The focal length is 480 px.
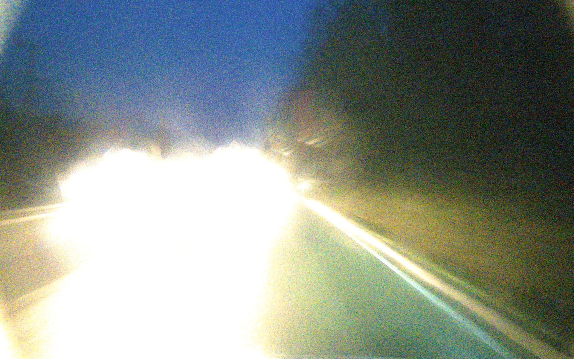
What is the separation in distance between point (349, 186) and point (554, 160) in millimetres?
19231

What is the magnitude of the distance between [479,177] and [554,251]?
8.99m

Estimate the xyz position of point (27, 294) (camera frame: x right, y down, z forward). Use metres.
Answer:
(-3.34, 1.42, 6.11)

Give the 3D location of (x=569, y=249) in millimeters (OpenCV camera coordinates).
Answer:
(4332, 1089, 7516)

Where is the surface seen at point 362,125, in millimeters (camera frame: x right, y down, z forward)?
(5519, -3761, 37590)

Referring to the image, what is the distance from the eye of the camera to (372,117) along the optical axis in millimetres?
38063

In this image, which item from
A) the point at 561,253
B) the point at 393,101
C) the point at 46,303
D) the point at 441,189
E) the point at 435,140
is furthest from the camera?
the point at 393,101

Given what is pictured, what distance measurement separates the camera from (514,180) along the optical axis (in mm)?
14090

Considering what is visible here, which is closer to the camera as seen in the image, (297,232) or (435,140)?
(297,232)

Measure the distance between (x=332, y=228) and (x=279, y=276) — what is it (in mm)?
7543

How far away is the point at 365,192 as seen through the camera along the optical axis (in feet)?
84.9

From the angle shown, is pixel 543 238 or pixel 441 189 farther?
pixel 441 189

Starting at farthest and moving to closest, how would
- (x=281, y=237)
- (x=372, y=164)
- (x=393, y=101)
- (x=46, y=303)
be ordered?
(x=372, y=164) > (x=393, y=101) > (x=281, y=237) > (x=46, y=303)

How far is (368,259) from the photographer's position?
9.35m

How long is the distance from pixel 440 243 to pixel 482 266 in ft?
9.14

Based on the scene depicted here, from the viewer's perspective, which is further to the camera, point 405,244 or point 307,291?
point 405,244

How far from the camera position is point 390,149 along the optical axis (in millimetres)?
31353

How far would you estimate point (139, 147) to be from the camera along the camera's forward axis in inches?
453

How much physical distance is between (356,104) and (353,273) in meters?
30.2

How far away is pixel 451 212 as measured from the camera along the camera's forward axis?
13616 mm

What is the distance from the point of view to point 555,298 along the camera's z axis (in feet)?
21.1

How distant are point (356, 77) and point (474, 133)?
1386cm

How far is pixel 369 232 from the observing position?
1307 cm
